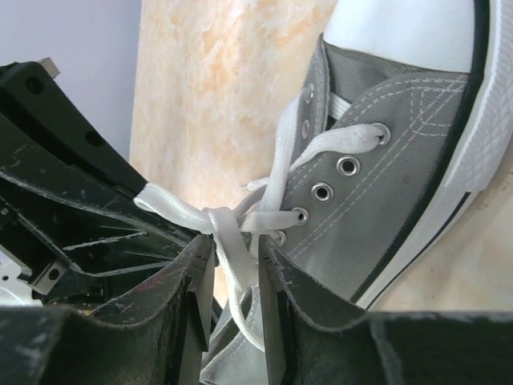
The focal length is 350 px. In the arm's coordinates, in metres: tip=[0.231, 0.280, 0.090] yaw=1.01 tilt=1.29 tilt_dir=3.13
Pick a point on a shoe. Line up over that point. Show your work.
Shoe: pixel (397, 124)
Going straight down, the gripper lands at: (294, 241)
Error right in the image ≈ 0.054 m
Error up in the image ≈ 0.043 m
Image right, in the arm's axes = (cos(yaw), sin(yaw)) = (cos(1.01), sin(1.01)) = (0.532, 0.847)
Image up, in the arm's axes = (-sin(yaw), cos(yaw)) = (-0.847, 0.532)
Move = error right × image right + error up × image up = 0.054 × (0.532, 0.847) + 0.043 × (-0.847, 0.532) = (-0.008, 0.069) m
Target = tip + move = (0.231, 0.280) + (-0.008, 0.069) = (0.223, 0.349) m
Distance to move = √((-0.008)² + 0.069²) = 0.069 m
Lined up already (within 0.02 m)? 0.069 ≥ 0.02, so no
